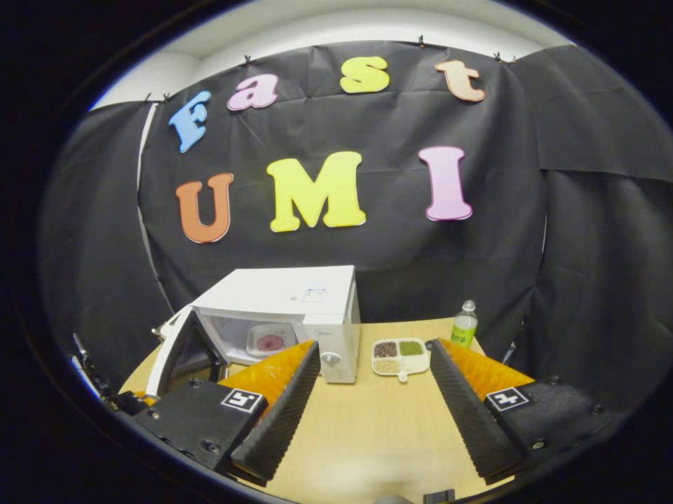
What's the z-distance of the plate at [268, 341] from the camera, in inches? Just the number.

23.5

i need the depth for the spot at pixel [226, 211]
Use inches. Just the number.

31.6

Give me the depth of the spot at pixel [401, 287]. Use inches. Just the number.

30.5

